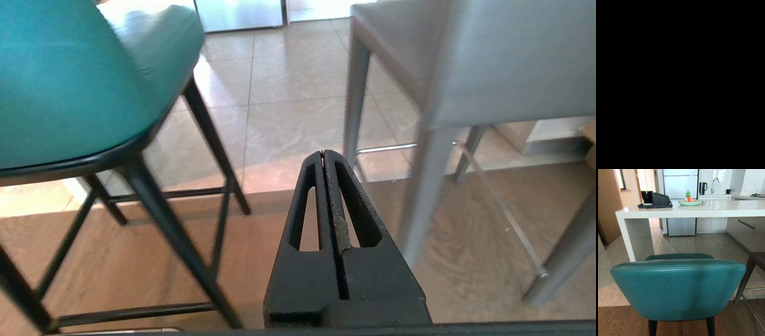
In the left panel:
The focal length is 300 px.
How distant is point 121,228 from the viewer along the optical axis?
0.938m

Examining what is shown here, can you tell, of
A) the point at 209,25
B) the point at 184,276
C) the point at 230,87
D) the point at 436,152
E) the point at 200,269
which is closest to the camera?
the point at 436,152

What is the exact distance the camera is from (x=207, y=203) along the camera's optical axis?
1.010 meters

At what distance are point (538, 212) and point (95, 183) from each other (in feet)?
4.251

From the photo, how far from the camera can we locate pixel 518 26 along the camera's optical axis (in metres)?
0.286

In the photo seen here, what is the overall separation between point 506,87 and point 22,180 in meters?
0.549

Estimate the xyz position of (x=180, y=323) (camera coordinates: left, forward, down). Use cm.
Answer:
(29.7, 72.8, 37.8)

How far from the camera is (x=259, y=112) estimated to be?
1422 millimetres

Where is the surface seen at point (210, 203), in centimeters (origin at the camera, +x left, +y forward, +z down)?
(30.8, 101.4, 11.6)

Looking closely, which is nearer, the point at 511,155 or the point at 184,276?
the point at 184,276

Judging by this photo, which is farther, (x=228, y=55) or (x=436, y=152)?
(x=228, y=55)

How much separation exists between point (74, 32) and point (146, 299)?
72.0 cm

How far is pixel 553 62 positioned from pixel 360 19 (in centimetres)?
35.1

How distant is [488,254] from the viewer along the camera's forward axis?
825mm

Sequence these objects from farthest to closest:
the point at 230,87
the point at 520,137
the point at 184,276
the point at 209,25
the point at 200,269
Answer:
1. the point at 209,25
2. the point at 230,87
3. the point at 520,137
4. the point at 184,276
5. the point at 200,269

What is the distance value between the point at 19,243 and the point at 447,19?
4.148ft

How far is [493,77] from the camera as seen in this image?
32.1cm

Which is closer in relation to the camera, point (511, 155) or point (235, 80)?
point (511, 155)

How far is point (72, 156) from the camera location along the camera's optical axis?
0.314 meters

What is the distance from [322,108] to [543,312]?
1.045m

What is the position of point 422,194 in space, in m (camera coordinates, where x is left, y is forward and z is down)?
(-0.184, 0.449, 0.039)

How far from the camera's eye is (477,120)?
358 mm

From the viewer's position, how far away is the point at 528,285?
75.6 cm
